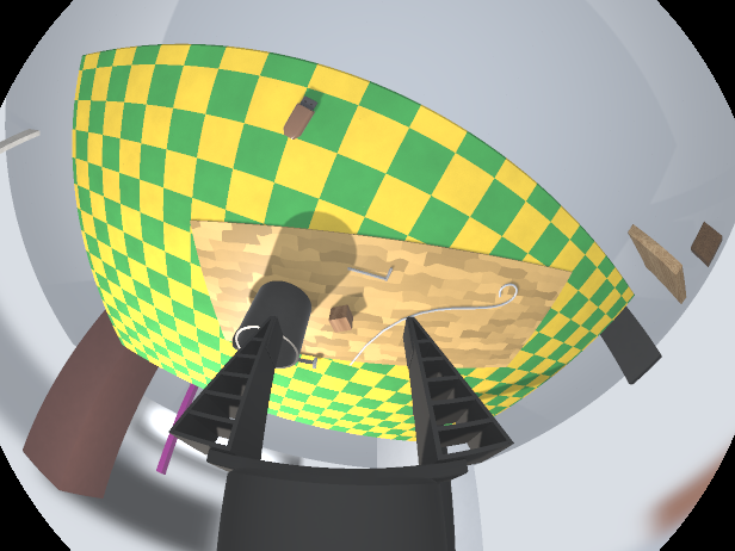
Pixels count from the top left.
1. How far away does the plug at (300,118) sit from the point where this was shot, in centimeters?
18.6 centimeters.
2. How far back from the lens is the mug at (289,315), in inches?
10.5 inches.
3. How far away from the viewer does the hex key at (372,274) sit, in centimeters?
29.0 centimeters.
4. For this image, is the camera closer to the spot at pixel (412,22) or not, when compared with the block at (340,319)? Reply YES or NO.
NO.
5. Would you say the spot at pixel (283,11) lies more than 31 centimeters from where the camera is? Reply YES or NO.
YES.
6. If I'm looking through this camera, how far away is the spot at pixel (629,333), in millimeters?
1008 millimeters.
